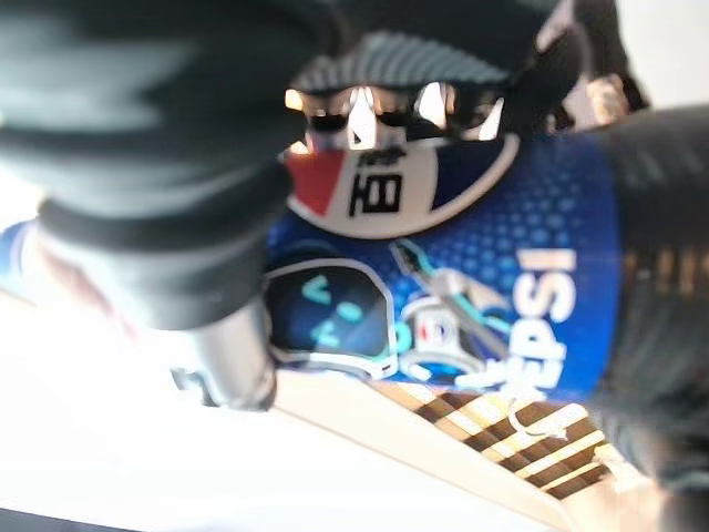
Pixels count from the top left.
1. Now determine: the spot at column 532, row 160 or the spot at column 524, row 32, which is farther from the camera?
spot at column 532, row 160
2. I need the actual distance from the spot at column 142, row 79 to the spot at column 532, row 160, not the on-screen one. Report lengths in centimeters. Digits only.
8.9
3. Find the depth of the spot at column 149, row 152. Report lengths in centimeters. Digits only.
4.8
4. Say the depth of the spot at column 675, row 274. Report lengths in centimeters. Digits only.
7.8
